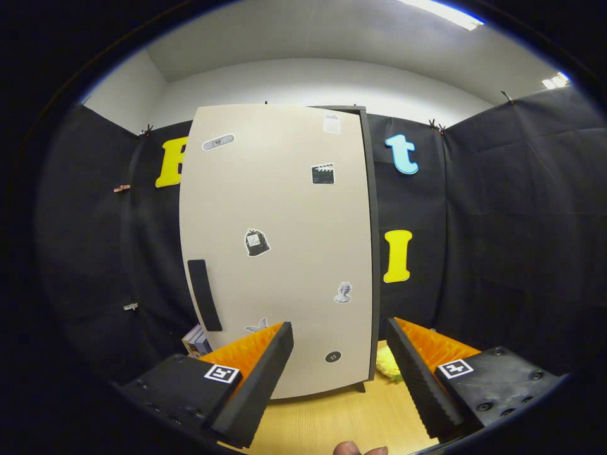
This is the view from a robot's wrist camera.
The front-to-back separation from point (444,328) back to point (437,95) is 129 millimetres.
The z-distance from the camera to point (373,246) is 348 millimetres.
Between point (453,335) and point (387,89), the one that lies farther from the camera is point (387,89).
The camera is separated from point (357,253) by 341 millimetres.
Point (399,245) is at a depth of 888 millimetres.
